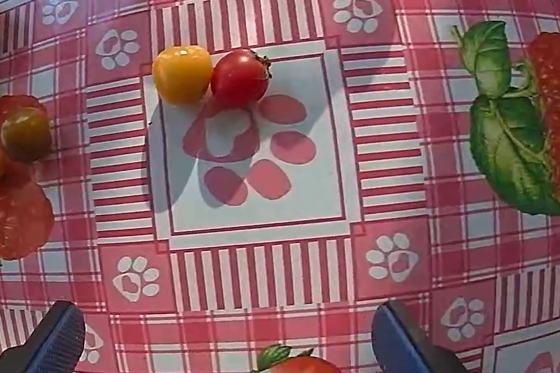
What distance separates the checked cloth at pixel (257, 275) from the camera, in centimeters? 15.1
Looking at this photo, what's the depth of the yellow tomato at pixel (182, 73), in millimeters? 138
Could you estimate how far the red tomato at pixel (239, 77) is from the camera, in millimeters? 136
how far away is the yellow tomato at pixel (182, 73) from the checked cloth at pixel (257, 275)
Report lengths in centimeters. 7.8
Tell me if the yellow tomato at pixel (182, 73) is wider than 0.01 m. yep
